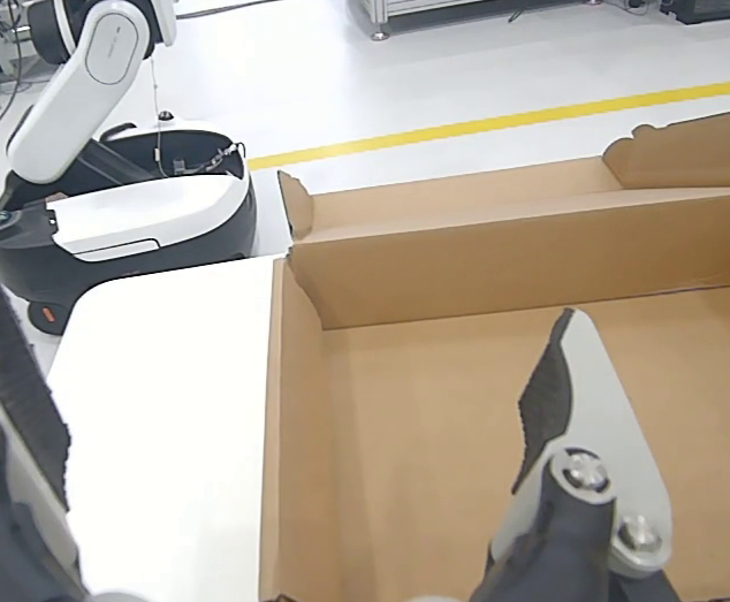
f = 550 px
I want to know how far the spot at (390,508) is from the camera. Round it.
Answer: About 0.3 meters from the camera.
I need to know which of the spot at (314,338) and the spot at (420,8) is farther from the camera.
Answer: Farther: the spot at (420,8)
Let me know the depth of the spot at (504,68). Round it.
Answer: It's 2.5 meters away.
